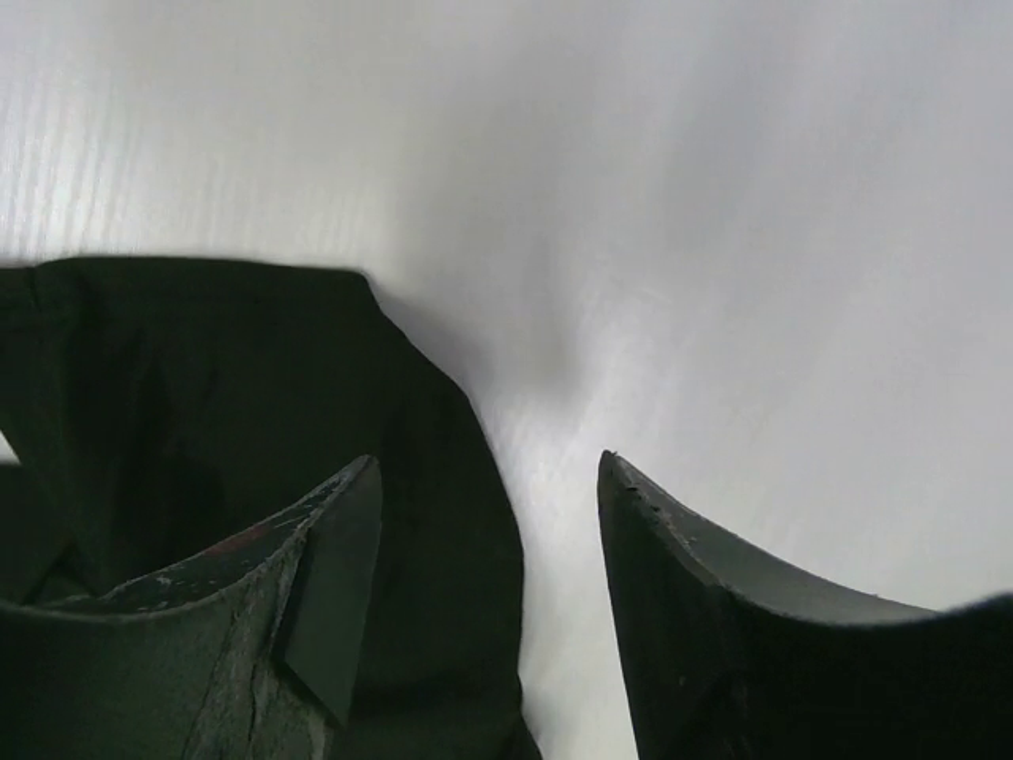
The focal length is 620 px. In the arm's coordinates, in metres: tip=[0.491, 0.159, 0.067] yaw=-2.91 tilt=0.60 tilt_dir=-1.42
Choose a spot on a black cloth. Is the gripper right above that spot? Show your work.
Black cloth: pixel (184, 395)
Going straight down, the gripper lands at: (485, 413)
Gap right in the picture ≈ -0.088 m
Gap up in the picture ≈ 0.007 m
Picture right, in the arm's axes = (cos(yaw), sin(yaw)) = (cos(-2.91), sin(-2.91)) = (-0.973, -0.230)
Picture up, in the arm's axes = (-sin(yaw), cos(yaw)) = (0.230, -0.973)
Move = gap right × picture right + gap up × picture up = -0.088 × (-0.973, -0.230) + 0.007 × (0.230, -0.973) = (0.087, 0.013) m
Target = tip + move = (0.491, 0.159) + (0.087, 0.013) = (0.578, 0.172) m
Distance to move = √(0.087² + 0.013²) = 0.088 m
Lined up (within 0.02 m)? 0.088 ≥ 0.02, so no
